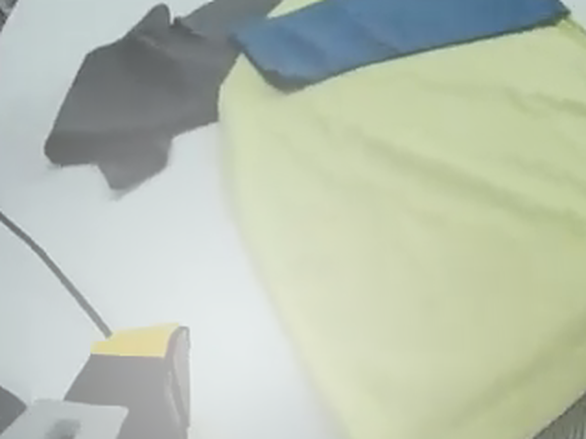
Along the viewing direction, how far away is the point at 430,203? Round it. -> 20 centimetres
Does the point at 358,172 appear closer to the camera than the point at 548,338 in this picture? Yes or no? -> No
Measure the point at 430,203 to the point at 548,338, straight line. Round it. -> 10 centimetres
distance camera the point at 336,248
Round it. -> 20 centimetres
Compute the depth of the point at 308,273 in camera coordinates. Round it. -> 19 centimetres
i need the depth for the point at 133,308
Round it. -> 20 centimetres
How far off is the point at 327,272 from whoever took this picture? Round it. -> 19 centimetres
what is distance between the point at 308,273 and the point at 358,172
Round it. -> 7 centimetres
